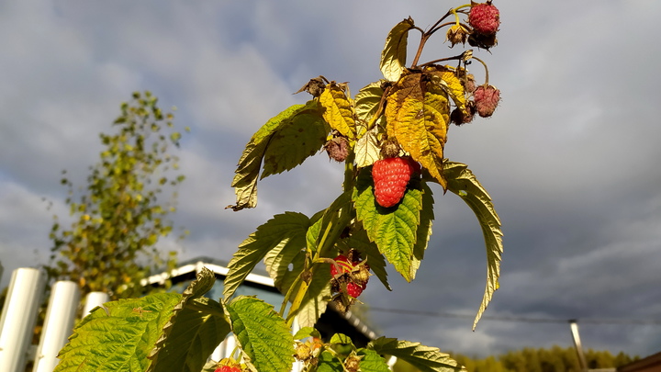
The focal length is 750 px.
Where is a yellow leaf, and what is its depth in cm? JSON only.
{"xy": [420, 121], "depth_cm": 32.4}
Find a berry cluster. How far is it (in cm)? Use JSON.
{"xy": [348, 278], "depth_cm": 33.8}
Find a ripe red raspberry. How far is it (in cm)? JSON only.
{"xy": [391, 179], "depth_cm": 32.2}
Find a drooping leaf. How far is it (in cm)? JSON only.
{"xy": [486, 221], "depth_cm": 36.2}
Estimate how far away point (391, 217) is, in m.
0.33
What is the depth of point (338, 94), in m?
0.34
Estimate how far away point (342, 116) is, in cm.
33.8
